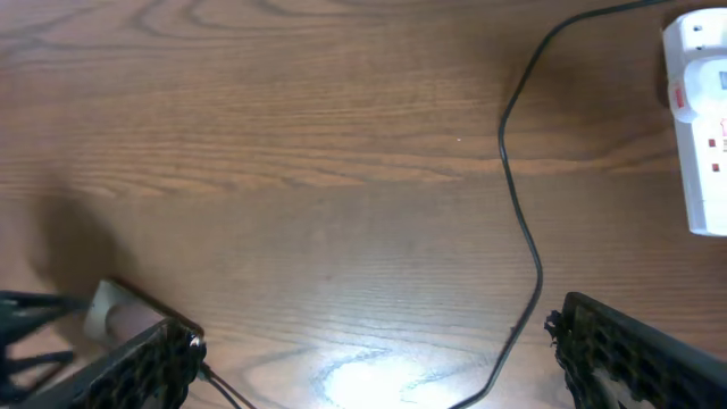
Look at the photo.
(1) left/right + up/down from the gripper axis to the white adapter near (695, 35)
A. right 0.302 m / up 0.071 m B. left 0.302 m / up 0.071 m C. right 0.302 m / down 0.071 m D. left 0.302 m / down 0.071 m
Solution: A.
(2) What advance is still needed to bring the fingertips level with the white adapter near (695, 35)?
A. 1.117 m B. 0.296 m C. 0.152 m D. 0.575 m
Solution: B.
